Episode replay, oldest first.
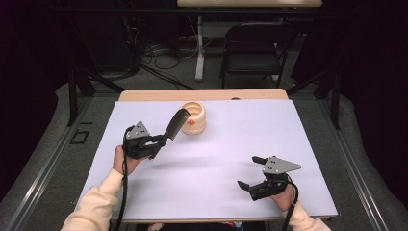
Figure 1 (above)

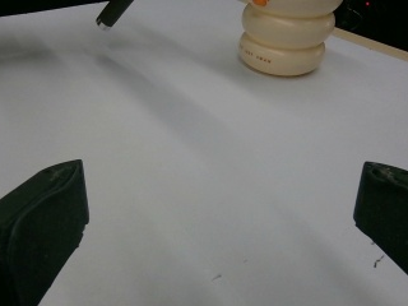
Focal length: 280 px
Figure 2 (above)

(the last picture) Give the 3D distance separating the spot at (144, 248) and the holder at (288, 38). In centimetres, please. 24.9 centimeters
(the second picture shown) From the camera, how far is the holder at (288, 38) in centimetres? 29.0 centimeters
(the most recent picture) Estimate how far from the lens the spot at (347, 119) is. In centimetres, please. 26.6 centimeters
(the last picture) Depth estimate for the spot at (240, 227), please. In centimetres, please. 17.5 centimeters
